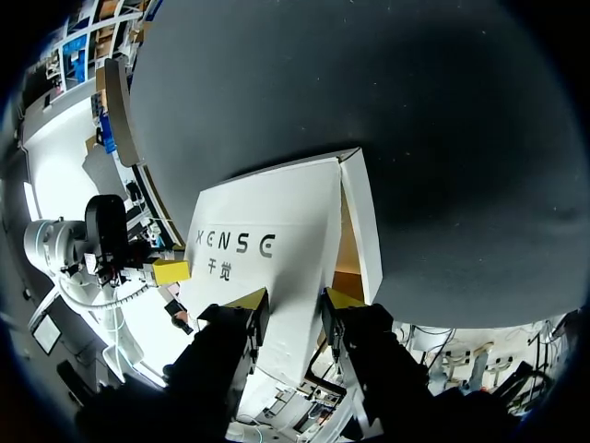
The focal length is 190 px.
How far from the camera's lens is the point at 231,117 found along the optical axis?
195 millimetres

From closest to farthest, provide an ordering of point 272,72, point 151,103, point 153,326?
point 272,72 → point 151,103 → point 153,326

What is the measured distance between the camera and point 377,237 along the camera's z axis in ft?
0.540

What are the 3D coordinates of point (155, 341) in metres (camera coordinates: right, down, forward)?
(-2.428, 2.045, 2.169)

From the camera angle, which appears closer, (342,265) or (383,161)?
(383,161)

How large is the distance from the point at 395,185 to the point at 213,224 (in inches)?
7.13

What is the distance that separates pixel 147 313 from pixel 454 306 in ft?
12.240

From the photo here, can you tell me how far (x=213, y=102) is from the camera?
0.651 feet

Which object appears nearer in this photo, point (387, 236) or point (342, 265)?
point (387, 236)

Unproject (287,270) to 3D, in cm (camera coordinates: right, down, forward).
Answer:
(-0.7, 3.1, 12.2)

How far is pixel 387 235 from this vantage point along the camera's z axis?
0.162m

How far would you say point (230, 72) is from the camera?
6.25 inches

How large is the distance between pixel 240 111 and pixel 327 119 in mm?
106

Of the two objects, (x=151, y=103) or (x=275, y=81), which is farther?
(x=151, y=103)

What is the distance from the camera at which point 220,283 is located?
6.48 inches

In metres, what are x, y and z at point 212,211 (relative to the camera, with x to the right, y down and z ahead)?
(-0.095, -0.012, 0.203)

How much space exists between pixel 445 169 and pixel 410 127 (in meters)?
0.039

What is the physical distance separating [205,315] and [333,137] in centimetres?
15.1

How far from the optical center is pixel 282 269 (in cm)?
12.4

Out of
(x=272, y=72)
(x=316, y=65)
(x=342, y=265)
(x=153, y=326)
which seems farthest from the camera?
(x=153, y=326)

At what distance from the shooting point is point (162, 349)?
7.192 feet

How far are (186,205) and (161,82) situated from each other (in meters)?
0.300

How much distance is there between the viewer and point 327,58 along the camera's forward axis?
108 millimetres
